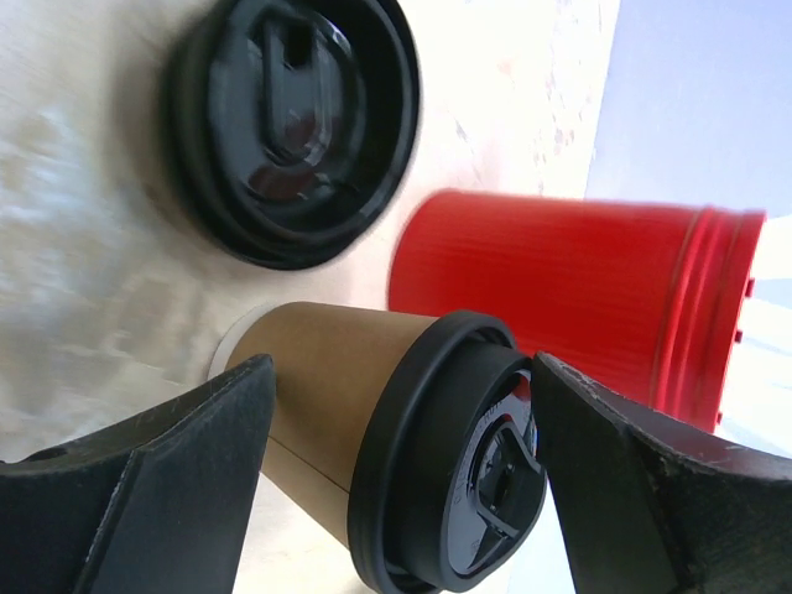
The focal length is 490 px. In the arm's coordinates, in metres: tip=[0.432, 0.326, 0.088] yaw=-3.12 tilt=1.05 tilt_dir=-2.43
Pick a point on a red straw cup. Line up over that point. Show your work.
Red straw cup: at (625, 290)
Spot straight below the gripper: (401, 363)
Gap right in the image ≈ 0.086 m
Gap up in the image ≈ 0.011 m
Image right, in the arm's axes = (cos(yaw), sin(yaw)) = (cos(-3.12), sin(-3.12)) = (-1.000, -0.022)
Image up, in the arm's axes = (-sin(yaw), cos(yaw)) = (0.022, -1.000)
Move = gap right × image right + gap up × image up = 0.086 × (-1.000, -0.022) + 0.011 × (0.022, -1.000) = (-0.086, -0.013) m
Target = tip + move = (0.432, 0.326) + (-0.086, -0.013) = (0.346, 0.313) m
Length of the move = √((-0.086)² + (-0.013)²) = 0.087 m
Already lined up (within 0.02 m)? 0.087 ≥ 0.02, so no
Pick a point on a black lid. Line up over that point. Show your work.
Black lid: at (290, 95)
Spot straight below the gripper: (401, 363)
Gap right in the image ≈ 0.002 m
Gap up in the image ≈ 0.079 m
Image right, in the arm's axes = (cos(yaw), sin(yaw)) = (cos(-3.12), sin(-3.12)) = (-1.000, -0.022)
Image up, in the arm's axes = (-sin(yaw), cos(yaw)) = (0.022, -1.000)
Move = gap right × image right + gap up × image up = 0.002 × (-1.000, -0.022) + 0.079 × (0.022, -1.000) = (0.000, -0.079) m
Target = tip + move = (0.432, 0.326) + (0.000, -0.079) = (0.432, 0.247) m
Length of the move = √(0.000² + (-0.079)²) = 0.079 m
Already lined up (within 0.02 m)? 0.079 ≥ 0.02, so no
